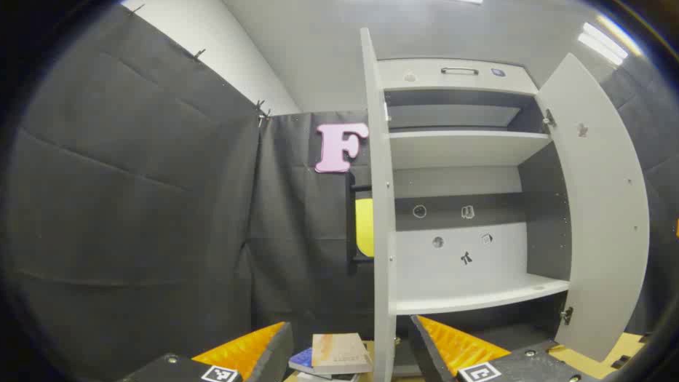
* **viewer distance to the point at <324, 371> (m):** 0.496
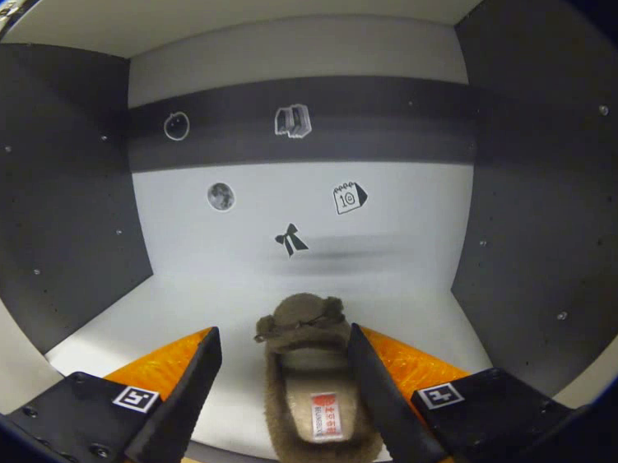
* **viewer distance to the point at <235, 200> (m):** 0.343
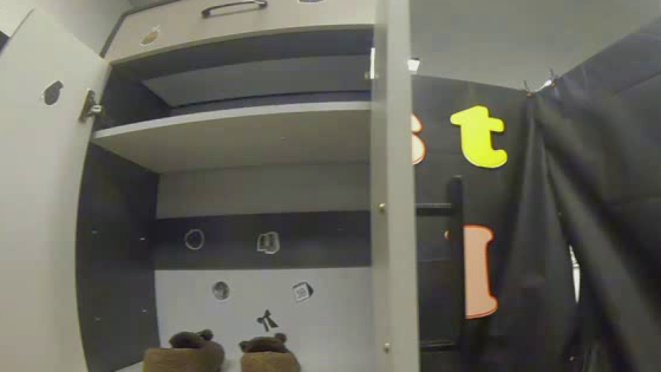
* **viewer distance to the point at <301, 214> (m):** 0.768
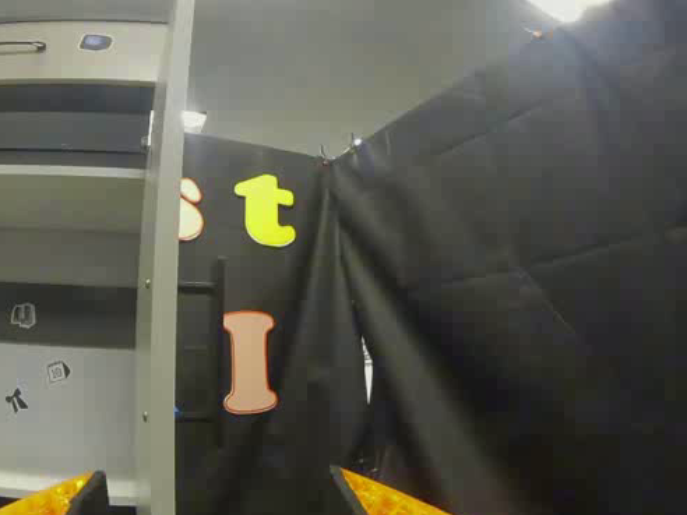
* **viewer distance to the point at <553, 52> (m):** 0.836
